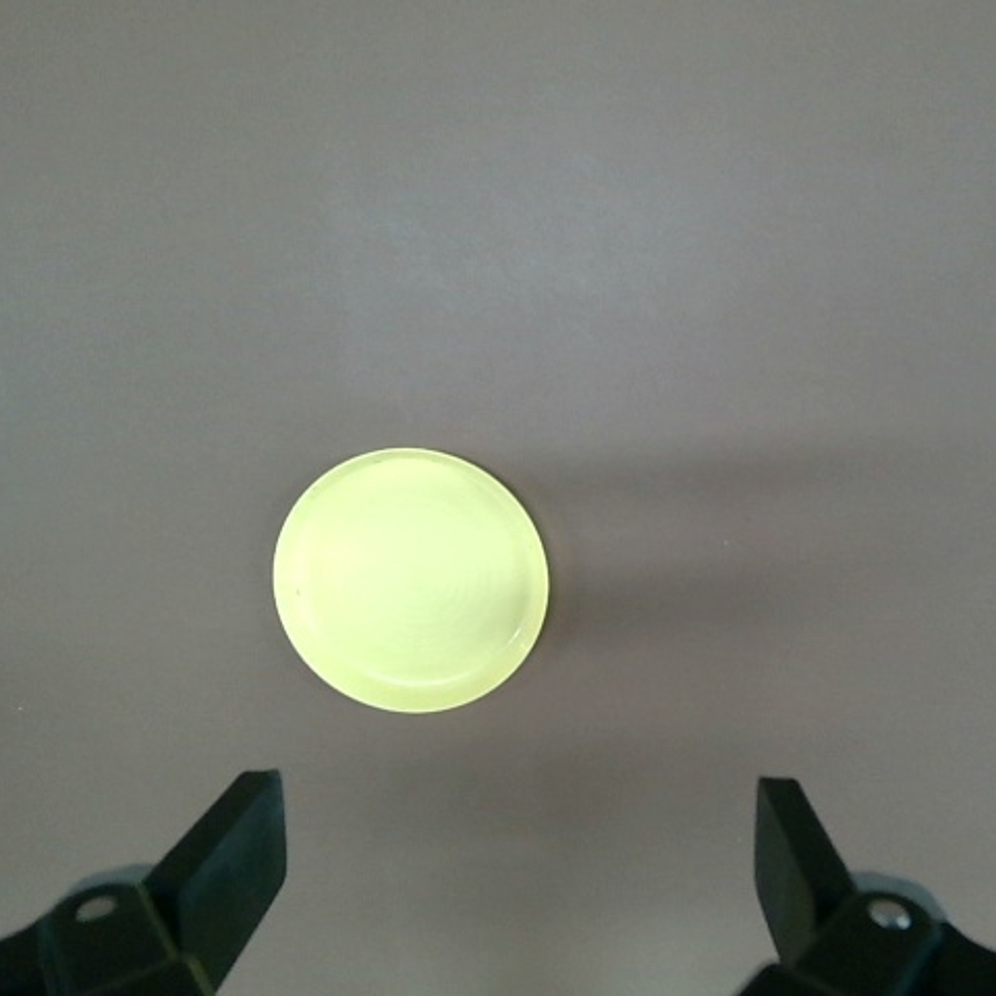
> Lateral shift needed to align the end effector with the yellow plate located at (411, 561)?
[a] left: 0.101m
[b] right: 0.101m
[a]
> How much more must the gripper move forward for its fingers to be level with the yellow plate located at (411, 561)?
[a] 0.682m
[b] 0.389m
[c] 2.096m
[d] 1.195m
[b]
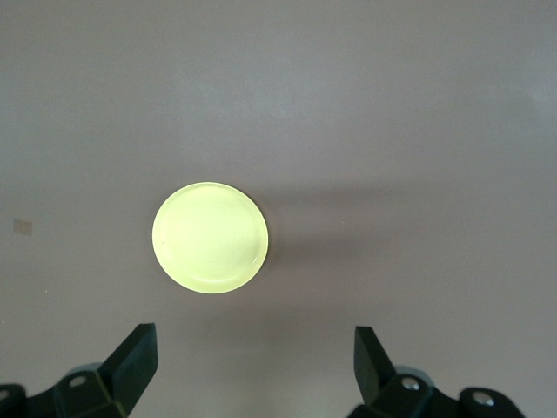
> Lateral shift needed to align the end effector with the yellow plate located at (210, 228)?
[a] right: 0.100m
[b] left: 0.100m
[b]
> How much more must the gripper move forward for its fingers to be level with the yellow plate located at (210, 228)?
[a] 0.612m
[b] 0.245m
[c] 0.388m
[c]
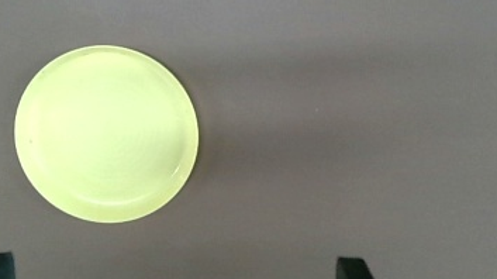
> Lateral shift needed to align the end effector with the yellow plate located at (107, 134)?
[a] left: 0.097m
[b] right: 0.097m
[a]
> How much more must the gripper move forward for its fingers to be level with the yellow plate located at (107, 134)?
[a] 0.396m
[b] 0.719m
[a]
